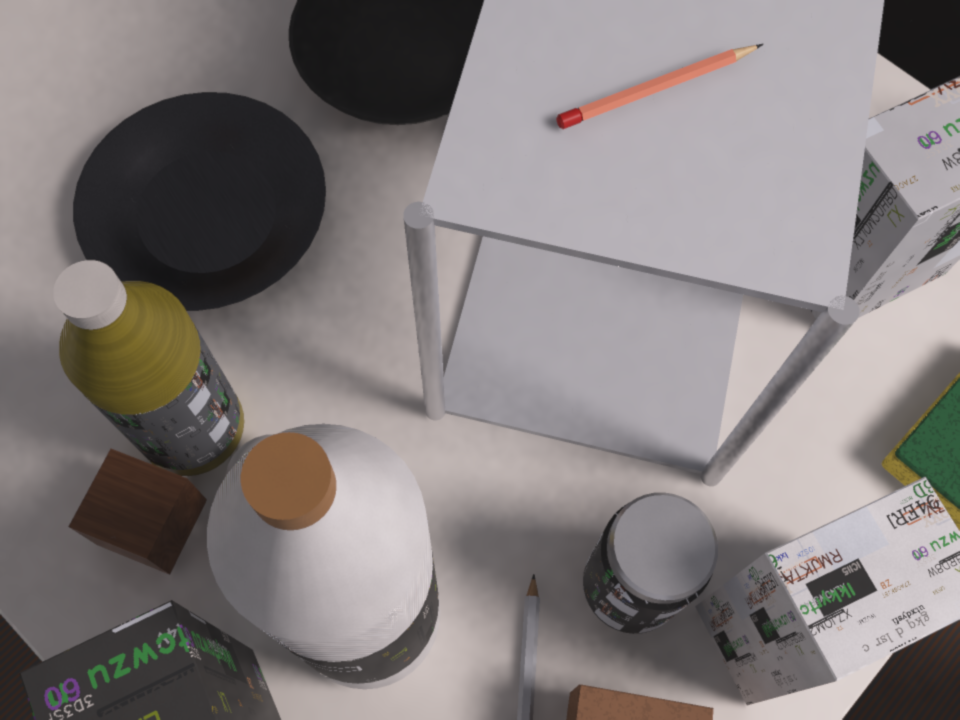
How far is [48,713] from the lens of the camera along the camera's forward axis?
43.9cm

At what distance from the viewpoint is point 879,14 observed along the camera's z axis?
1.614 feet

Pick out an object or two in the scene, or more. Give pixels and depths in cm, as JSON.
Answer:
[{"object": "box", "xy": [839, 596], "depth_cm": 48.4}]

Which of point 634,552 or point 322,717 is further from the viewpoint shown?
point 322,717

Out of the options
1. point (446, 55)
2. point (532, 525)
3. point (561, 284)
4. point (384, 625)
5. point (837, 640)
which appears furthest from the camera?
point (446, 55)

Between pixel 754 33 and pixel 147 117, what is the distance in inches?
17.48

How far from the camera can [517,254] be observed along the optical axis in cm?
72.4

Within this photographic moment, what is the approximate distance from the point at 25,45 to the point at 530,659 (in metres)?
0.58

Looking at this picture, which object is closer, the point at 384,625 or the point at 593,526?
the point at 384,625

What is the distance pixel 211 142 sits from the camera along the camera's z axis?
0.75 meters

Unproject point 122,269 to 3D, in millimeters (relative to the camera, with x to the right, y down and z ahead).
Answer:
(-239, -60, 705)

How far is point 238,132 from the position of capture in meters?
0.75

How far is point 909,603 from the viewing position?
0.48 meters

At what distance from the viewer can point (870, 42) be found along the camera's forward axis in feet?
1.59

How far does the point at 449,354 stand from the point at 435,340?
139mm

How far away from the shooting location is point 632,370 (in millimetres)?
693

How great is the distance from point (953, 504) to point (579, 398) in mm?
236

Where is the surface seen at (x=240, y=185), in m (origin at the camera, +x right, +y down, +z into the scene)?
(-0.169, -0.123, 0.744)
